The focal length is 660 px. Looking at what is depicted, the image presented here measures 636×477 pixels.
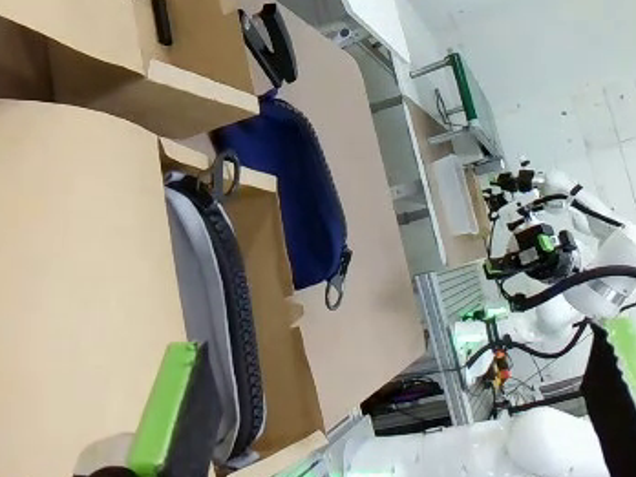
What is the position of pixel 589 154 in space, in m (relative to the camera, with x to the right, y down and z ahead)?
(1.507, -0.452, 3.454)

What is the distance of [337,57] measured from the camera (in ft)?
3.735

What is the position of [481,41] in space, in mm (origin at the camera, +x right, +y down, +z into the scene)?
(965, -1164, 3721)

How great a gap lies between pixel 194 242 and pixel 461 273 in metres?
2.067

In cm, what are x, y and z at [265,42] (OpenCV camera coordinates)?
(-7.1, -25.8, 85.2)

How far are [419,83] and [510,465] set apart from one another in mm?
1682

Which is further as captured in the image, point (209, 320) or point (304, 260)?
point (304, 260)

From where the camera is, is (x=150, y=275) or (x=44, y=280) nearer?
(x=44, y=280)

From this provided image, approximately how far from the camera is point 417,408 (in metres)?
2.445

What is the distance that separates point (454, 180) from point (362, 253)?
1.405 m

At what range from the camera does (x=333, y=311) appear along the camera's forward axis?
2.841ft

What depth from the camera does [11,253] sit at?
307 mm

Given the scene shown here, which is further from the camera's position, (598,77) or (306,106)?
(598,77)

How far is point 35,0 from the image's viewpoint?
0.311 m

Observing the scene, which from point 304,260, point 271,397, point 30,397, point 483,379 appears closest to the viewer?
point 30,397

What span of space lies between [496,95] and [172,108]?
11.286ft

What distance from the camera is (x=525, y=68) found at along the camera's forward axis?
362.3cm

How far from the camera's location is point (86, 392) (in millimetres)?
323

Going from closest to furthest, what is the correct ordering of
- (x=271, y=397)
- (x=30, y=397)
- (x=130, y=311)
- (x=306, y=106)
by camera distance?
(x=30, y=397), (x=130, y=311), (x=271, y=397), (x=306, y=106)

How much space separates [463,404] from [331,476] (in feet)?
3.751

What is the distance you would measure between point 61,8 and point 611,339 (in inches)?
13.06

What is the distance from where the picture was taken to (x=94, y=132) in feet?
1.233

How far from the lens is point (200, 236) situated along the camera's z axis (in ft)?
1.500
